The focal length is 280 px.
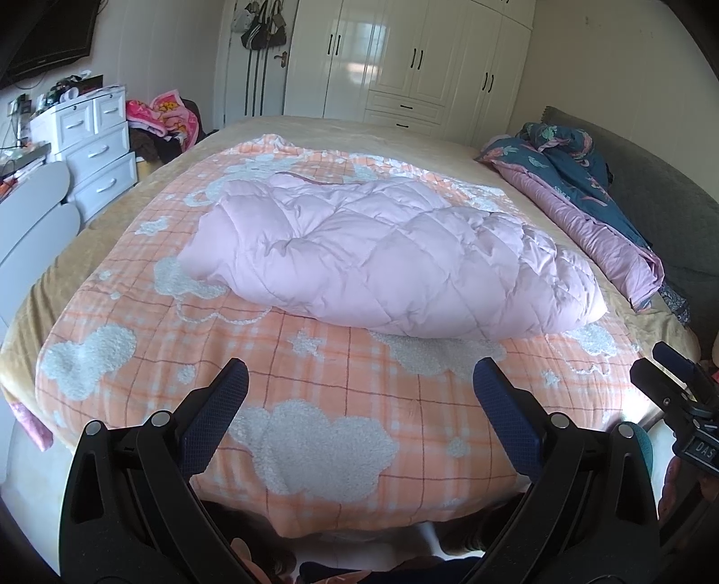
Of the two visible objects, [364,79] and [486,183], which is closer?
[486,183]

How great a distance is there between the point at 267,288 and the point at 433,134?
113.44 inches

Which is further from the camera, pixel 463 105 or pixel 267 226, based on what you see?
pixel 463 105

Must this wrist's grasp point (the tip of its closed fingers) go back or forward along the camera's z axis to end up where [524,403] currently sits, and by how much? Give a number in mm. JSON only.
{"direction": "back", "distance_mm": 58}

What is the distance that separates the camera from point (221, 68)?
2.186 m

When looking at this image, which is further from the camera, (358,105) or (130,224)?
(358,105)

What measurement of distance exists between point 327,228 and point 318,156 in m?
0.588

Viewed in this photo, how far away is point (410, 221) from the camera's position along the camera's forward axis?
30.7cm

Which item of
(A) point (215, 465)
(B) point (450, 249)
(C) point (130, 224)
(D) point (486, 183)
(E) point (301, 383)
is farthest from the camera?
(D) point (486, 183)

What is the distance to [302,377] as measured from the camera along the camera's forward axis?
0.834 feet

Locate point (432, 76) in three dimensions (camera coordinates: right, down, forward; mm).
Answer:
(716, -2052, 2071)

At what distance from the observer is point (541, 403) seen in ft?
0.867

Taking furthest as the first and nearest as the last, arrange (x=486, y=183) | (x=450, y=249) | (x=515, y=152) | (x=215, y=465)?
(x=515, y=152) → (x=486, y=183) → (x=450, y=249) → (x=215, y=465)

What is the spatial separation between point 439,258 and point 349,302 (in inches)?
4.06

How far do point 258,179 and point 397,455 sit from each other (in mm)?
617

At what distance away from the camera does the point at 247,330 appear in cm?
27.9

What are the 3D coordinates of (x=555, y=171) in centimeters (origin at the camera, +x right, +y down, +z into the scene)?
(95.8, -56.0, 101.5)

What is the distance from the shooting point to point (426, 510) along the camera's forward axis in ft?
0.626

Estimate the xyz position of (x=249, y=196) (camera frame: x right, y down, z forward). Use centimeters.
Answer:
(-11.6, -9.5, 26.7)

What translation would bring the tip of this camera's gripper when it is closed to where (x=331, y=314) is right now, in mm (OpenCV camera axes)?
(-26, -8, 128)

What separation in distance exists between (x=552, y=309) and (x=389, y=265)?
0.742ft

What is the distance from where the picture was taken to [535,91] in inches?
72.80

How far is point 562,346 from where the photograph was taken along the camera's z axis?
340 mm

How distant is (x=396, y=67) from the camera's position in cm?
201.1

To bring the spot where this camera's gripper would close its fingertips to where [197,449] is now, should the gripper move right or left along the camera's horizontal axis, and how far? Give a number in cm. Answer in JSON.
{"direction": "left", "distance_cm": 4.8}

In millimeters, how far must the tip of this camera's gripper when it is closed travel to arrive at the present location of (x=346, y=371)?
148

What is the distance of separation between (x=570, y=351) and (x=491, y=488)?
258mm
